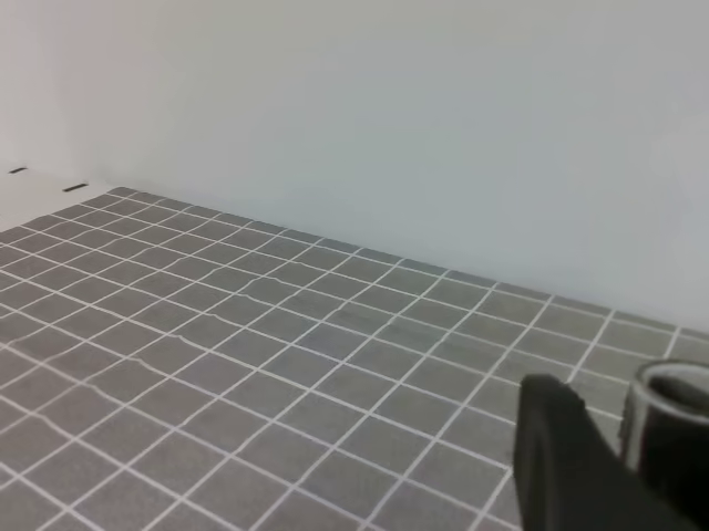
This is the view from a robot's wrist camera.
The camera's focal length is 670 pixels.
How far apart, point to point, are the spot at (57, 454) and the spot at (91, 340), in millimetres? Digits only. 131
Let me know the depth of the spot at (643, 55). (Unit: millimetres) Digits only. 452
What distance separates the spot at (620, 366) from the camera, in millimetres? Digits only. 465
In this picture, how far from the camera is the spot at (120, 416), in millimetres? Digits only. 432
